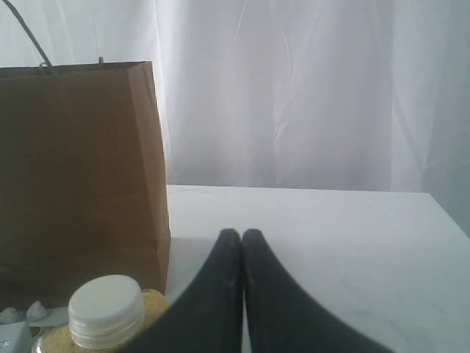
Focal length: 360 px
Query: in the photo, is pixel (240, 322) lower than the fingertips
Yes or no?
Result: Yes.
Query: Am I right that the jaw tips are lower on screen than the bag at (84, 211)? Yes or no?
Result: Yes.
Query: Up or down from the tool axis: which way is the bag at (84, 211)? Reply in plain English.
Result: In the tool frame, the vertical direction toward the bag at (84, 211) is down.
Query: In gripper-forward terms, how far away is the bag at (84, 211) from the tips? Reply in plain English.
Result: The approach depth from the fingertips to the bag is about 24.3 centimeters.
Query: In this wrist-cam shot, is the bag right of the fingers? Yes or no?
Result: No.
